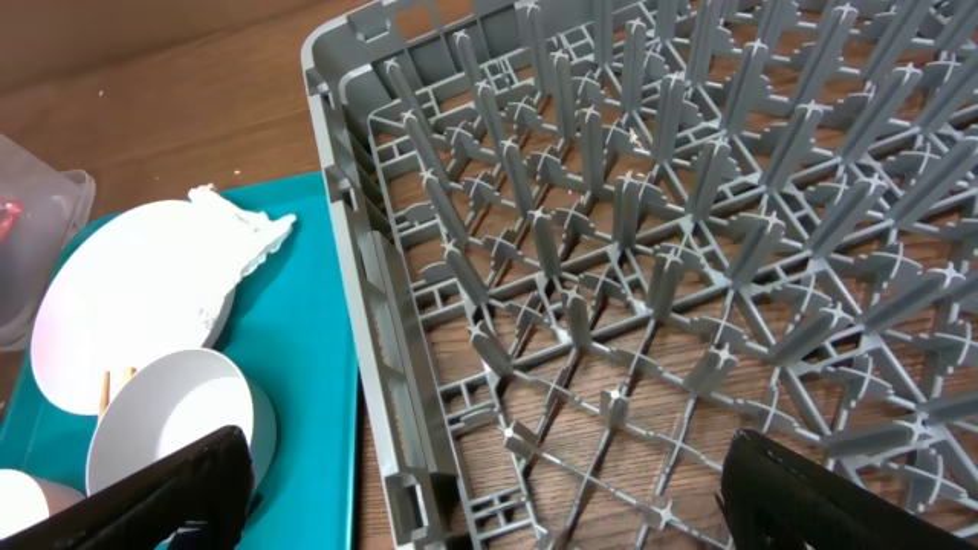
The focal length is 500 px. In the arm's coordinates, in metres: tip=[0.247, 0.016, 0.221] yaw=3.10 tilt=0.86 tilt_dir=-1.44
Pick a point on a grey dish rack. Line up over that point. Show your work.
Grey dish rack: at (783, 196)
Spot straight below the gripper: (560, 478)
Gap right in the image ~ 0.157 m
Gap up in the image ~ 0.174 m
Image right, in the arm's axes = (cos(yaw), sin(yaw)) = (cos(3.10), sin(3.10)) = (-0.999, 0.042)
Image up, in the arm's axes = (-sin(yaw), cos(yaw)) = (-0.042, -0.999)
Move = gap right * image right + gap up * image up = 0.157 * (-0.999, 0.042) + 0.174 * (-0.042, -0.999) = (-0.164, -0.167) m
Goal = tip + move = (0.247, 0.016) + (-0.164, -0.167) = (0.083, -0.151) m
Distance to move = sqrt((-0.164)**2 + (-0.167)**2) = 0.234 m
Lined up before the move (within 0.02 m)? 0.234 >= 0.02, so no
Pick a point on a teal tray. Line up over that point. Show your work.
Teal tray: at (286, 338)
Spot straight below the gripper: (560, 478)
Gap right in the image ~ -0.204 m
Gap up in the image ~ 0.099 m
Image right, in the arm's axes = (cos(yaw), sin(yaw)) = (cos(3.10), sin(3.10)) = (-0.999, 0.042)
Image up, in the arm's axes = (-sin(yaw), cos(yaw)) = (-0.042, -0.999)
Move = gap right * image right + gap up * image up = -0.204 * (-0.999, 0.042) + 0.099 * (-0.042, -0.999) = (0.200, -0.107) m
Goal = tip + move = (0.247, 0.016) + (0.200, -0.107) = (0.447, -0.091) m
Distance to move = sqrt(0.200**2 + (-0.107)**2) = 0.227 m
Lined up before the move (within 0.02 m)? 0.227 >= 0.02, so no
